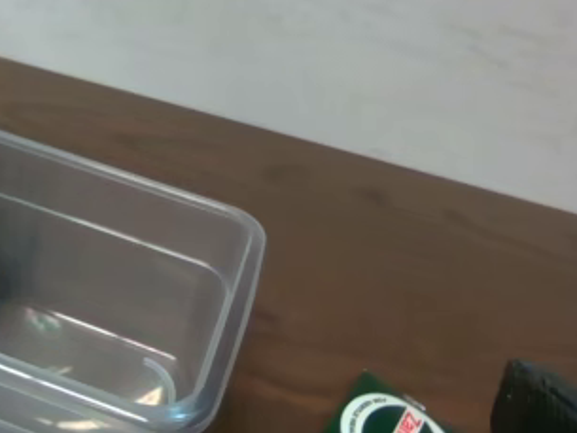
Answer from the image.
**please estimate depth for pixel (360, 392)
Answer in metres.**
The camera is 0.301 m from pixel (360, 392).

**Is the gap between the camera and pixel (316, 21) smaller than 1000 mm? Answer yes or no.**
Yes

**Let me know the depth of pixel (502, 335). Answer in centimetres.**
Roughly 43.3 cm.

